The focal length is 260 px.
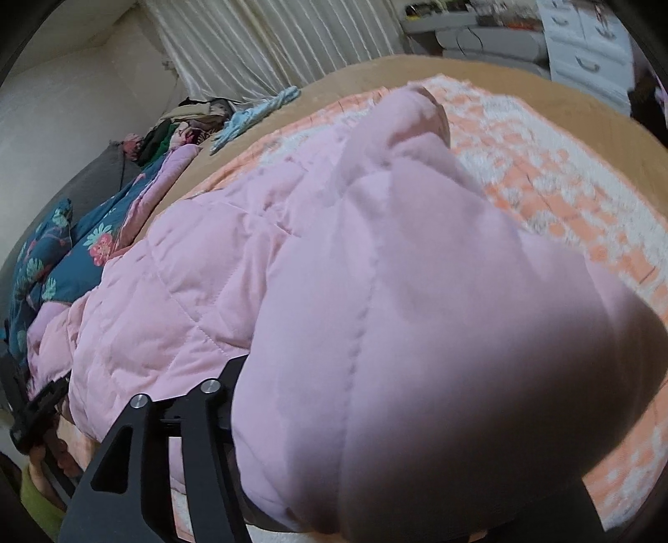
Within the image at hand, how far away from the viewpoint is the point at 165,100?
1878mm

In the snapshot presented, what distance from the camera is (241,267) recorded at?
0.13m

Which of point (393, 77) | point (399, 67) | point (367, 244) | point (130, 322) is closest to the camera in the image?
point (367, 244)

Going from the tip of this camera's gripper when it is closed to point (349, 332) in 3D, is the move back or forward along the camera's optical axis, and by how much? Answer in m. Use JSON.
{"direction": "back", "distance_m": 0.067}

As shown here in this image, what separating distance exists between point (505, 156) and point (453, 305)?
0.26 metres

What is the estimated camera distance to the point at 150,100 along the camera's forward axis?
1820 millimetres

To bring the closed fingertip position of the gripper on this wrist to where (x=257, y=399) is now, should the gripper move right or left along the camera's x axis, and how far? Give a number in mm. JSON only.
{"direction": "left", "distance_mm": 22}

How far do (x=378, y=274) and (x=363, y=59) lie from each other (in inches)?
111.93

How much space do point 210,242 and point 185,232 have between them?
0.05 m

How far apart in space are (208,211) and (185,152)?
4.743 ft

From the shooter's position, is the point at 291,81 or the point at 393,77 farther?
the point at 291,81

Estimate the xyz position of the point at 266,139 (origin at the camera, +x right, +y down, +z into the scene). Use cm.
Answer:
(-16.9, -34.4, 57.5)

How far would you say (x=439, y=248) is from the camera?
0.204 feet

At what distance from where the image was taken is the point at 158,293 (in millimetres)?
140

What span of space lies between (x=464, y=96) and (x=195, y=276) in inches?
19.37

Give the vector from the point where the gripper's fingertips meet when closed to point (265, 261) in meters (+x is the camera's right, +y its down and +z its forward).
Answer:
(-0.036, -0.043, -0.001)

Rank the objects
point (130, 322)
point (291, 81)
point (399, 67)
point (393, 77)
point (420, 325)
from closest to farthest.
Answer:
point (420, 325), point (130, 322), point (393, 77), point (399, 67), point (291, 81)

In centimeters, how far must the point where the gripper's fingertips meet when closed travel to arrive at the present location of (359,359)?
7.5

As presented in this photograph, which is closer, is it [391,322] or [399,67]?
[391,322]

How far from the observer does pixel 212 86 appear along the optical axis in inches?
73.78

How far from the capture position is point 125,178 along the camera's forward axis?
1.44 metres

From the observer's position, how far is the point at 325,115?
1.650 ft

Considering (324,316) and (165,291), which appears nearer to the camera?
(324,316)

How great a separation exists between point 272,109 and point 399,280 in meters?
1.22

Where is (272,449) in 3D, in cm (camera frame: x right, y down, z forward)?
(-1.5, 4.2, 5.0)

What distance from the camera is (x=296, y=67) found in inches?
75.83

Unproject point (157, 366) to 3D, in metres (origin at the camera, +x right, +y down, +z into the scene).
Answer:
(-0.098, 0.051, 0.111)
